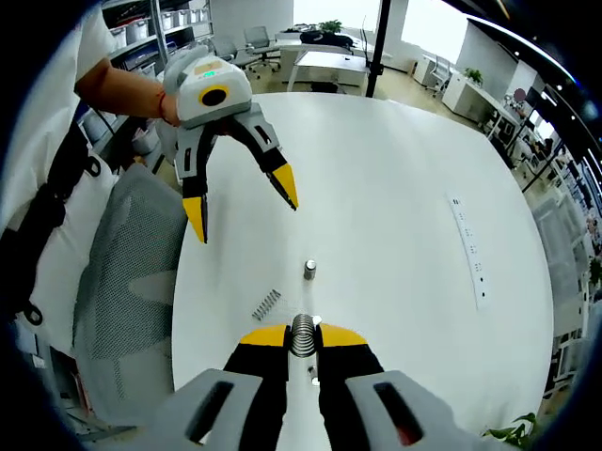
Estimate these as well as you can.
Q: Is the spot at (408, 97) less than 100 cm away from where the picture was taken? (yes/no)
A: no
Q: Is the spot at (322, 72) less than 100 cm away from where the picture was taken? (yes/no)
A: no
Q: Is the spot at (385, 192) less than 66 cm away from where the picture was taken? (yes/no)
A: yes
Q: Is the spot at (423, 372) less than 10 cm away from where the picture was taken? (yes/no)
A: no
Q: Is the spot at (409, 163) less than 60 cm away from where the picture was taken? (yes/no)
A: yes
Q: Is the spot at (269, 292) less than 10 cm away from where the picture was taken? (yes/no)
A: no
